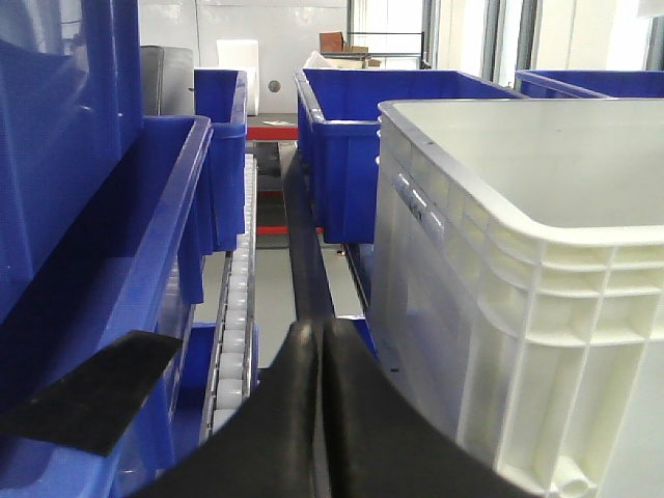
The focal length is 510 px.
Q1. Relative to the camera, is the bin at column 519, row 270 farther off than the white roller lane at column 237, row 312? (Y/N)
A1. N

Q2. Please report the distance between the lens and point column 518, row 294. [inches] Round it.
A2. About 9 in from the camera.

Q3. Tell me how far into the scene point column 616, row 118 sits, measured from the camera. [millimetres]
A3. 496 mm or so.

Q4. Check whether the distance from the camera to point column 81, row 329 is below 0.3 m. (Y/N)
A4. N

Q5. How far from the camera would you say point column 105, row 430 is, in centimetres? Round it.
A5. I'd say 15 cm.

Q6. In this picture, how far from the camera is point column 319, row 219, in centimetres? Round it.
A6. The camera is 70 cm from point column 319, row 219.

